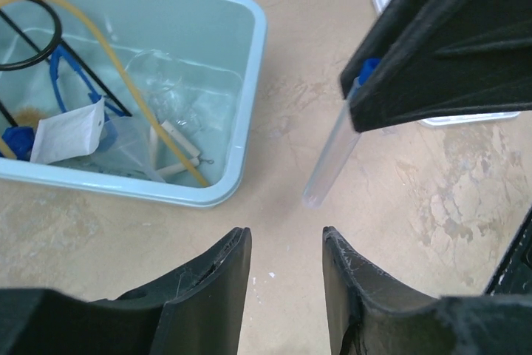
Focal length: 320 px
To bring the tool in line with the teal bin at pixel 244,126, nudge it left.
The sideways correction needed to align the end effector with the white packet at pixel 69,133 is 228 mm left.
Only counting the approach direction, the teal bin at pixel 244,126 is forward of the fingertip plane by 135 mm.
The z-distance from the camera to the white packet at pixel 69,133 is 318 mm.
